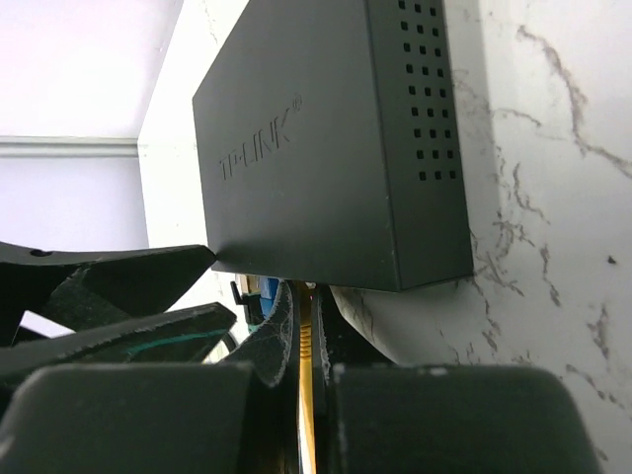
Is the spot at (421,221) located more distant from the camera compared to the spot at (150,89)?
no
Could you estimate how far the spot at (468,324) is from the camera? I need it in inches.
3.9 inches
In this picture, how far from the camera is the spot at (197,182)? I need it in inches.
13.0 inches
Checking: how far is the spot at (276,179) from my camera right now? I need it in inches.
5.2 inches
